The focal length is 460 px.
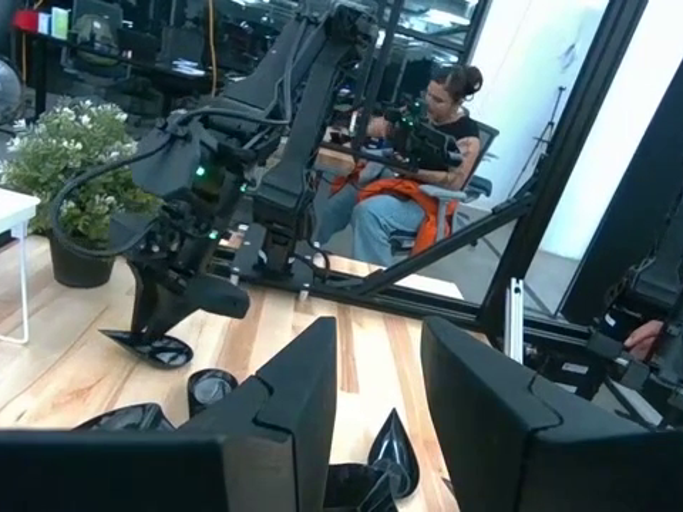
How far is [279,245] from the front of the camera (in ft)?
2.304

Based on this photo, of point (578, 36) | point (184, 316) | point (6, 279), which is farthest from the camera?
point (578, 36)

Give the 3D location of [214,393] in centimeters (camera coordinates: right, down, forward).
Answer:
(-12.9, 13.9, 46.5)

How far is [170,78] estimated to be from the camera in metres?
3.639

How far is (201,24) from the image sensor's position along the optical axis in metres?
3.664

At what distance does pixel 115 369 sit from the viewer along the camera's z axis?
18.41 inches

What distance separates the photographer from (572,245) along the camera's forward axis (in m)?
3.461

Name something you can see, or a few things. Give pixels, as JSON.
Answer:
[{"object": "seated person", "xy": [430, 157]}]

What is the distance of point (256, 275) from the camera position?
70.6 cm

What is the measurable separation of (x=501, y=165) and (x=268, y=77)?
343.5 centimetres

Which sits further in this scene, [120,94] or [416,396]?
[120,94]

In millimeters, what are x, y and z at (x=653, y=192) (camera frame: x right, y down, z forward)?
(1644, -333, 2413)

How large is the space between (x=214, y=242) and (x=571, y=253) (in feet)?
11.651

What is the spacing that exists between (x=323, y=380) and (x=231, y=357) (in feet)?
1.575

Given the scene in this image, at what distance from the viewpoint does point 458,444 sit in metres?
0.082

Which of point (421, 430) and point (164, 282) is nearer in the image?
point (164, 282)

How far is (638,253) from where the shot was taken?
243.4 cm

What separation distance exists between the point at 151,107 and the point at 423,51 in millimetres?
2312
